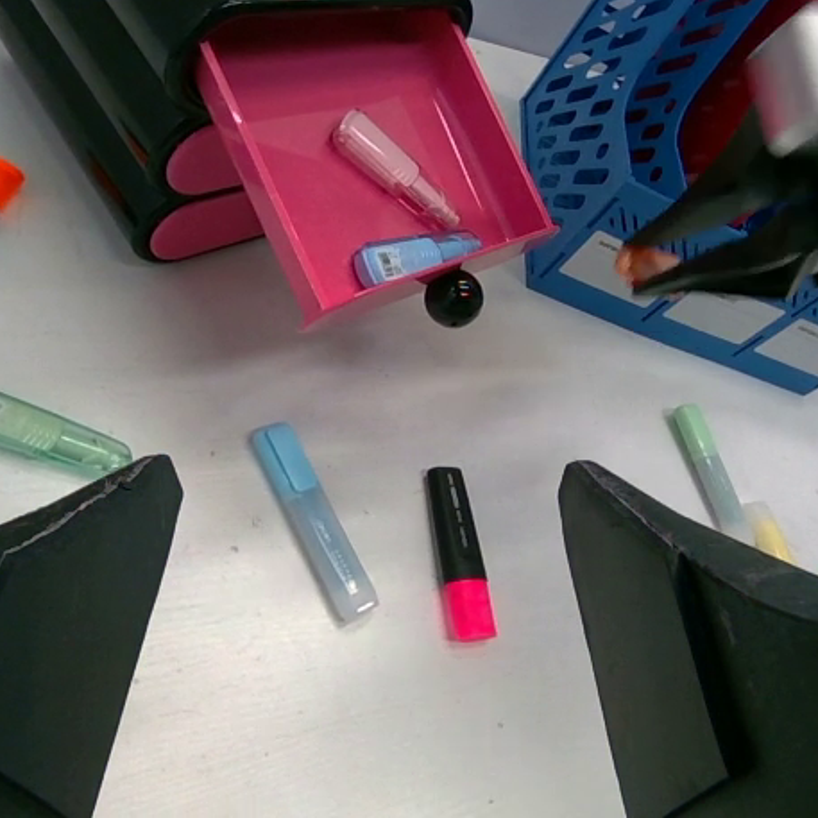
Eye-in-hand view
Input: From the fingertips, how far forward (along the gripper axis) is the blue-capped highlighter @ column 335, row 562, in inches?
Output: Close to 3.5 in.
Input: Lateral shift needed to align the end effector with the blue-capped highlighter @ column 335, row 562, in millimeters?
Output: Roughly 25 mm left.
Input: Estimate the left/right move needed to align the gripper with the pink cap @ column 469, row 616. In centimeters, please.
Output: Approximately 4.9 cm right.
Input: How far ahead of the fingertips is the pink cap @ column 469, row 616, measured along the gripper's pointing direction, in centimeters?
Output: 7.2 cm along the approach axis.
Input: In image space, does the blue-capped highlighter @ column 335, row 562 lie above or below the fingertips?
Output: In the image, the blue-capped highlighter @ column 335, row 562 is below the fingertips.
